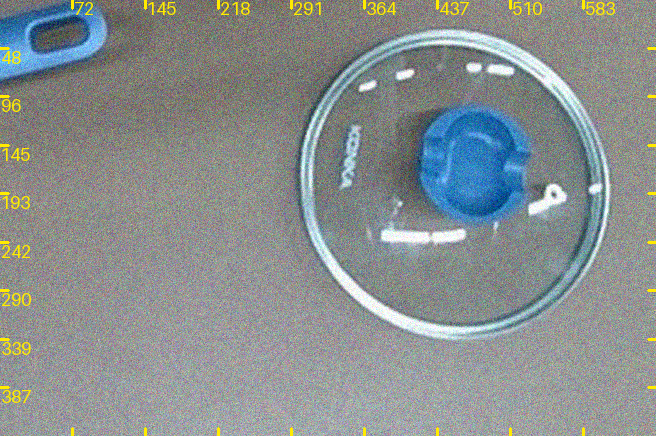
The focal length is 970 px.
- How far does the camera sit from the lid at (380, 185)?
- around 21.2 in
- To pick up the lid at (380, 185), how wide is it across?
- around 6.8 in
